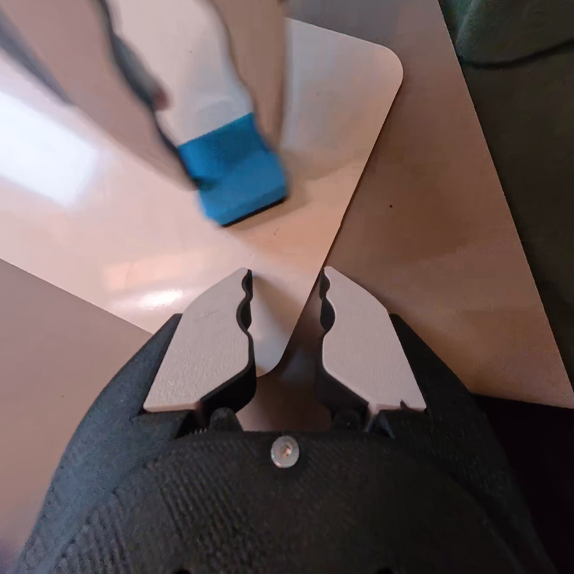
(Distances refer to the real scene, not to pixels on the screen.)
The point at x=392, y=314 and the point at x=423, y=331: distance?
about 2.4 inches
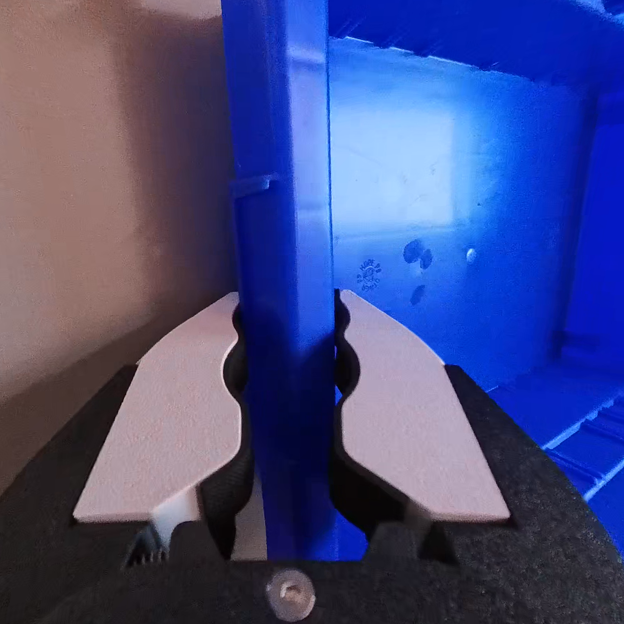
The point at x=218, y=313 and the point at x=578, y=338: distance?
about 11.5 inches
